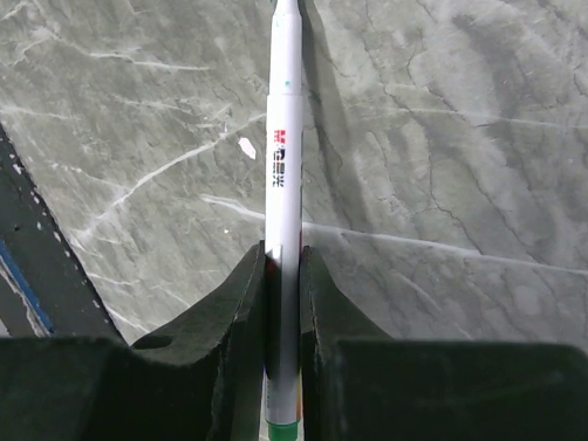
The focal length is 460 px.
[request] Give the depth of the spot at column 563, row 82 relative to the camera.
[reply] 0.103 m
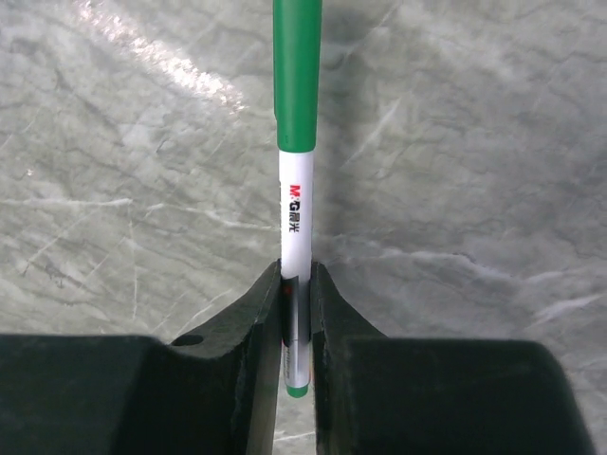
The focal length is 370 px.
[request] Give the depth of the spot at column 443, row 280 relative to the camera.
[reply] 0.141 m
